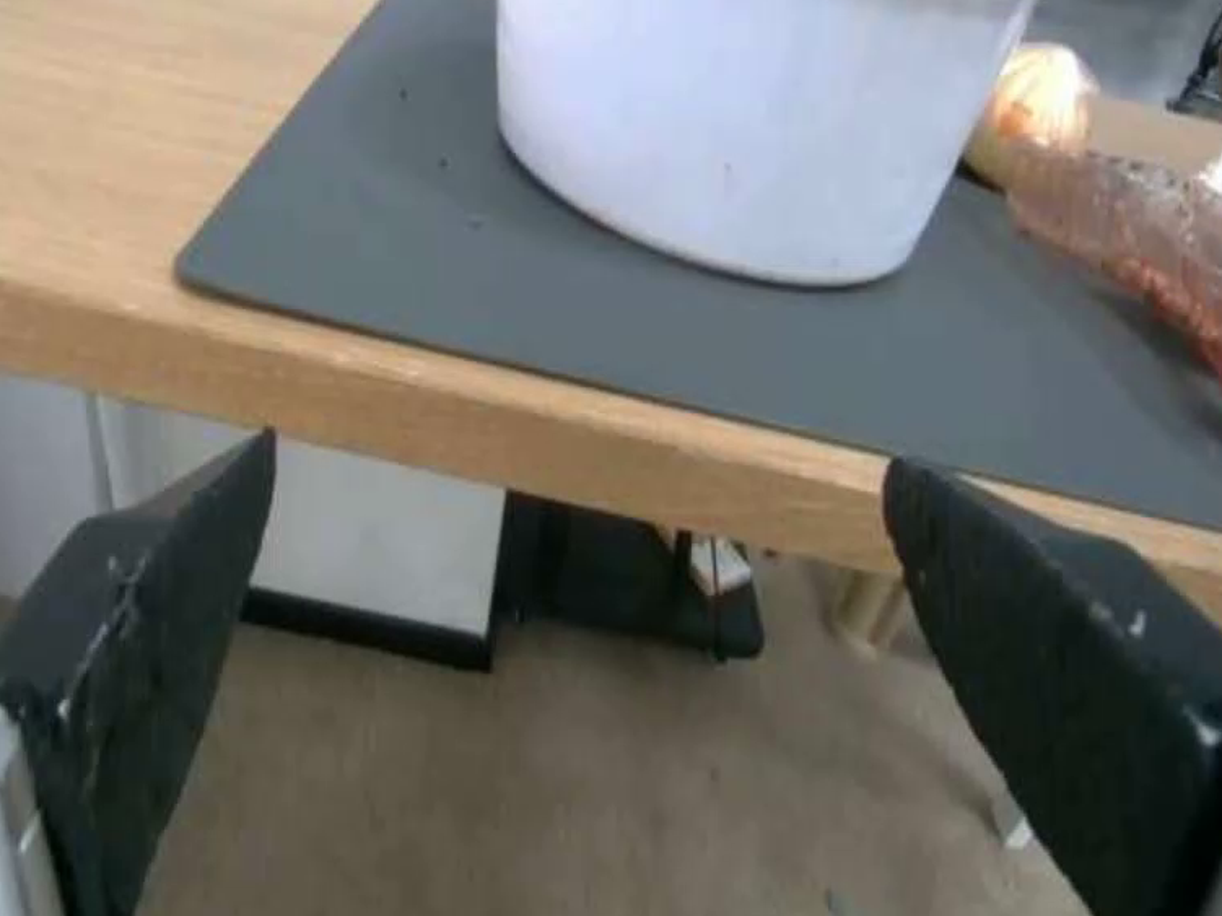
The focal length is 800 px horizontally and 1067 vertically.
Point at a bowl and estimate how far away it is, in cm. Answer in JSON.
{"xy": [744, 104], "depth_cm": 27.2}
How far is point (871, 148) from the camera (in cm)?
28.4
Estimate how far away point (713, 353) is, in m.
0.271
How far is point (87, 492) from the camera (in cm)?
106.5
